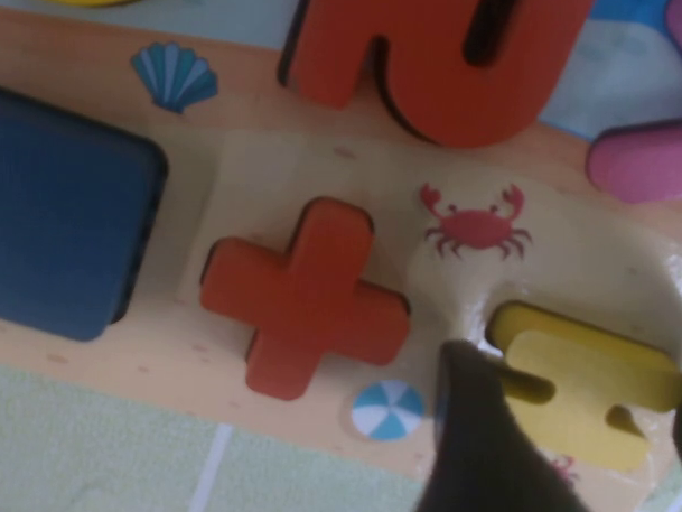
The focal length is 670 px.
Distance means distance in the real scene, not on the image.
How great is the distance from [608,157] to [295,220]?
5.6 cm

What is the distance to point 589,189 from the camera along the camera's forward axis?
123 millimetres

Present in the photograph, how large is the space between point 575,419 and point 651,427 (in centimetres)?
2.5

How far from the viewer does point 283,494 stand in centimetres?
15.0

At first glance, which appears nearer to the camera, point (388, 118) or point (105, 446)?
point (388, 118)

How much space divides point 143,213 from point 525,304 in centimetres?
7.2

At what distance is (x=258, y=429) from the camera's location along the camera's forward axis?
13.9cm

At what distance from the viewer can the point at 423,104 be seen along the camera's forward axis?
10.9 cm

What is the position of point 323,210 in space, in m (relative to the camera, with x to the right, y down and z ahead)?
(-0.003, -0.008, 0.116)

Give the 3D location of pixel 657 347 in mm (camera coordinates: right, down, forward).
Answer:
(62, 18, 134)

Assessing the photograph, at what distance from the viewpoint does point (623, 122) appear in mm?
119

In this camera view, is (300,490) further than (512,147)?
Yes

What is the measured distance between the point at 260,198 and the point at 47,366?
55 millimetres

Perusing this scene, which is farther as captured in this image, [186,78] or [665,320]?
[665,320]

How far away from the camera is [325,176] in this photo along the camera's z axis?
12.0 cm

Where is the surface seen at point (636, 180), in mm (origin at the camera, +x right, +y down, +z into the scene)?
(51, -13, 119)

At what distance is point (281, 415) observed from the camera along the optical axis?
138 mm

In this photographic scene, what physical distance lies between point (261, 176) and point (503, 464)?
0.07 m

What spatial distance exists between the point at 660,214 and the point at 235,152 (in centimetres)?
7.8

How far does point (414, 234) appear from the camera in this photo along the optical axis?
124 millimetres

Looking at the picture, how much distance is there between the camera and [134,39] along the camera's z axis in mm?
111
